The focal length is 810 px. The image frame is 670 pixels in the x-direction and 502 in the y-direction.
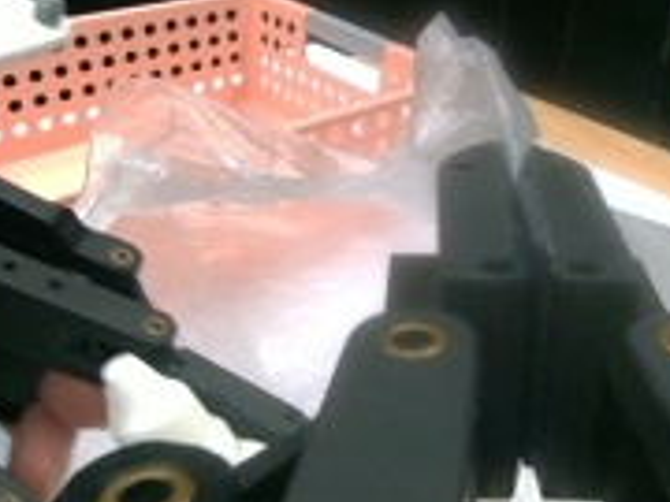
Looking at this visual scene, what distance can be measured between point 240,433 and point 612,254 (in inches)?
4.70

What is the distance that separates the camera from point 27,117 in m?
0.51

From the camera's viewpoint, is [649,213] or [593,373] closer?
[593,373]

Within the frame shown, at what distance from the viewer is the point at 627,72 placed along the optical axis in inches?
63.43

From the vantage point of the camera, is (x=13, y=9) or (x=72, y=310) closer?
(x=13, y=9)

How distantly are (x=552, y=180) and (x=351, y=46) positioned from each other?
1.328ft

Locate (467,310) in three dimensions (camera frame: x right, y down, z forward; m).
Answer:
(0.013, 0.006, 0.081)

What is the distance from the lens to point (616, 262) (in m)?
0.08

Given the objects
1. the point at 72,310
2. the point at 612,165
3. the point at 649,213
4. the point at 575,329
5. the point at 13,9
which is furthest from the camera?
the point at 612,165

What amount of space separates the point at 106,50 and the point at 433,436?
0.50 metres

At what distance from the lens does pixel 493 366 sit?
8.1 cm

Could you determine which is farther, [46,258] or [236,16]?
[236,16]

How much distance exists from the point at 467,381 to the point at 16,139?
49.0 centimetres

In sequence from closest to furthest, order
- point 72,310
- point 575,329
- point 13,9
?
point 575,329 → point 13,9 → point 72,310

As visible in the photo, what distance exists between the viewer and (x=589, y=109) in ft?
5.26

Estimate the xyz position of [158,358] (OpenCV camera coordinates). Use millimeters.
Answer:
(-38, 23, 187)

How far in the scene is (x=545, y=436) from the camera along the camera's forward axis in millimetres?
83

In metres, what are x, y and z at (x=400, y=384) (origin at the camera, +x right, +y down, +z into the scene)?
(0.006, 0.011, 0.067)

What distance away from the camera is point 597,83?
156.8 cm

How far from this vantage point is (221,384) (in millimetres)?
188

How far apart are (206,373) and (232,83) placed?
1.394 feet

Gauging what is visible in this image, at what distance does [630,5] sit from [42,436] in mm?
1560

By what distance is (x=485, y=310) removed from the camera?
80mm
